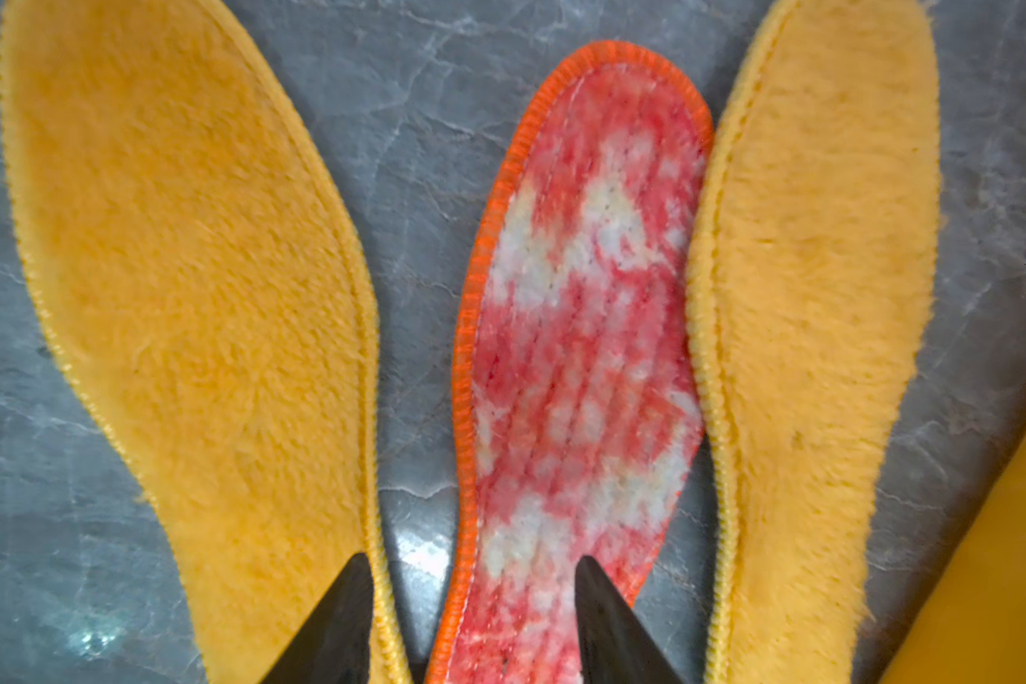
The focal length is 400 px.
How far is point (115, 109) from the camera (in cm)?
9.3
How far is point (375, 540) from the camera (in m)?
0.109
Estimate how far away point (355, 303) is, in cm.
10.2
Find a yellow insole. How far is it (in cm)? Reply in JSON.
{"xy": [192, 255], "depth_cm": 9.7}
